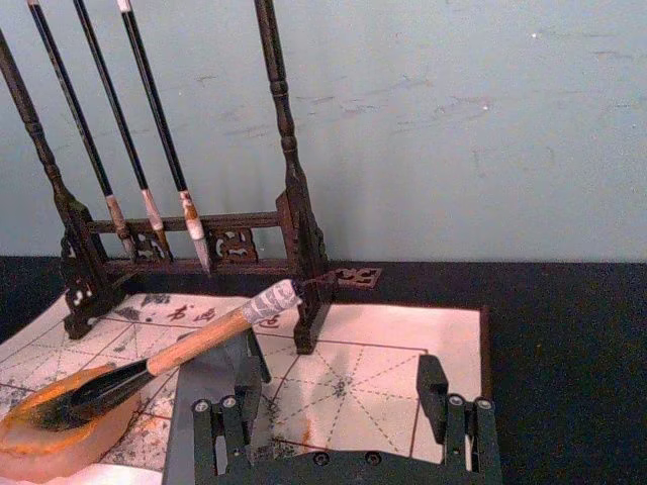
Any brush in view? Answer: Yes.
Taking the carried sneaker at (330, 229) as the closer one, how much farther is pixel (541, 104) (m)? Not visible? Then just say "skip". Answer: skip
